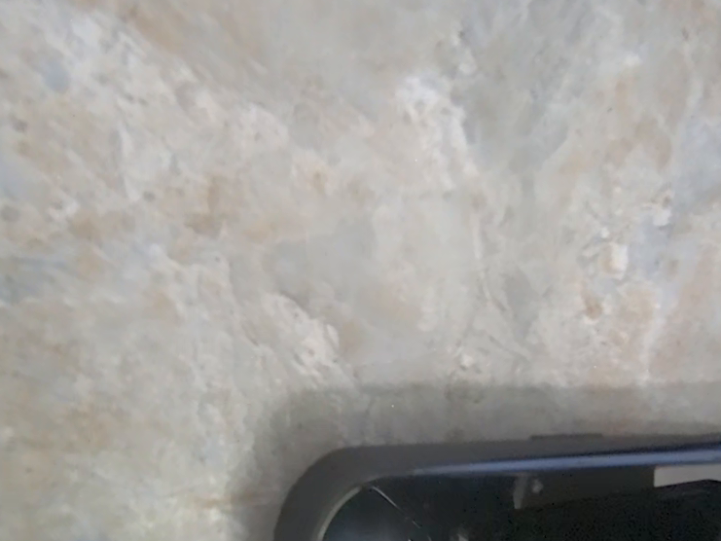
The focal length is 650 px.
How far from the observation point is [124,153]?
0.284 feet

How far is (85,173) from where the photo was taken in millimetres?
83

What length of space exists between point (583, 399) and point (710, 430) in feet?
0.152

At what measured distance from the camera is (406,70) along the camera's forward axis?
0.114 metres

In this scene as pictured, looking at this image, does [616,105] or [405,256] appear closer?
[405,256]

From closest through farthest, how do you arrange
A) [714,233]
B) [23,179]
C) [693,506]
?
[23,179] < [693,506] < [714,233]

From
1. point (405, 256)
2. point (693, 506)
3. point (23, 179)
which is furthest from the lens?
point (693, 506)

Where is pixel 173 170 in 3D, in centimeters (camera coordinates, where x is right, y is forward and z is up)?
(-2.6, 9.0, 1.2)

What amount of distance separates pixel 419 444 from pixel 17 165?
0.072 meters

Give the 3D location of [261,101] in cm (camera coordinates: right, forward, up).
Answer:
(-1.5, 9.8, 2.2)

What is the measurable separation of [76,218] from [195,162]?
18 millimetres

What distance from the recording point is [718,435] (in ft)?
0.513

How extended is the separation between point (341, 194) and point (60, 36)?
0.043 metres

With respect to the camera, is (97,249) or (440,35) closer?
(97,249)

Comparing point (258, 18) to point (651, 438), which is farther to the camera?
point (651, 438)

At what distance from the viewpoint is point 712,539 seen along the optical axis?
13.4 centimetres

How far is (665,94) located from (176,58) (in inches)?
4.19

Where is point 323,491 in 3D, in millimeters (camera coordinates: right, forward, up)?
(-5, 89, -29)

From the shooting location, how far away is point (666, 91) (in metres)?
0.152

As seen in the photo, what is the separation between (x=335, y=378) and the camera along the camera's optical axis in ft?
0.334

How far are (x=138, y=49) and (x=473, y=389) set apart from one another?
0.243 ft

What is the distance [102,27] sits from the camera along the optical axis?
0.086m

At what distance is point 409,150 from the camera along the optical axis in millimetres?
113
